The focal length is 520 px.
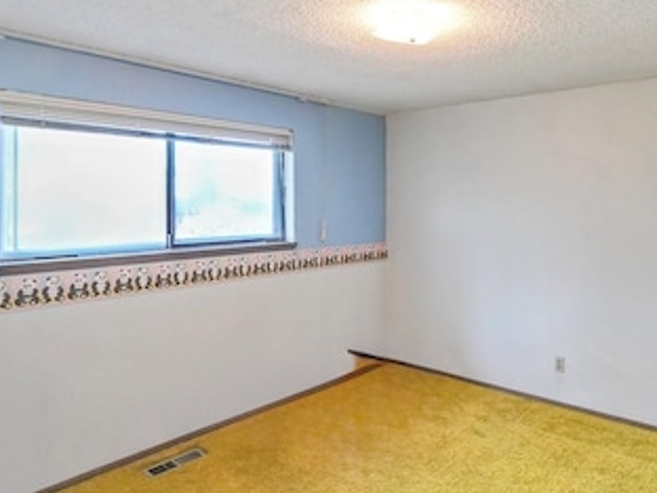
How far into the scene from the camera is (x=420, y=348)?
178 inches

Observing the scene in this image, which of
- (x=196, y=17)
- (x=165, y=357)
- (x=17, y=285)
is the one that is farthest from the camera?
(x=165, y=357)

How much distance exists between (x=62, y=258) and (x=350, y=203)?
2156 mm

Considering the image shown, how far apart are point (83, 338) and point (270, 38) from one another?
1.83 metres

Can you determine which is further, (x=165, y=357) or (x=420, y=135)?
(x=420, y=135)

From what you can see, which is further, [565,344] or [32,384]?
[565,344]

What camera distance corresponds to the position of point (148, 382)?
330 cm

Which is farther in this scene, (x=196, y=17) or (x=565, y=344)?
(x=565, y=344)

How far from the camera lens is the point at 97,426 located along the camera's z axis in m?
3.11

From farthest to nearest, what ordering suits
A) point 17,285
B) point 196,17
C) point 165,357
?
point 165,357 > point 17,285 > point 196,17

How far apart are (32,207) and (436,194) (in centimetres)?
275

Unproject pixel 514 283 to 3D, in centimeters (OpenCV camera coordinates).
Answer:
(144, 28, 382)

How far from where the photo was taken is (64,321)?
2.98 m

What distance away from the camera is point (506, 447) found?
3.03 m

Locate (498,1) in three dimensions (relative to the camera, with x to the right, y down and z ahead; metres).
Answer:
(0.67, -0.96, 1.91)

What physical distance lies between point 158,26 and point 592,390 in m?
3.37

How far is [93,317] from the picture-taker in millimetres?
3081

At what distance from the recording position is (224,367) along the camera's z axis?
11.9 feet

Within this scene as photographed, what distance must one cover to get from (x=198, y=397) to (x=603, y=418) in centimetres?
263

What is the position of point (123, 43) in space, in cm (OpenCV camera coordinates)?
(-98, -102, 279)

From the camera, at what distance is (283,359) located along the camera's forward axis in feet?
13.0

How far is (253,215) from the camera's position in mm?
3929

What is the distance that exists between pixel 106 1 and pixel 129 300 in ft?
5.35
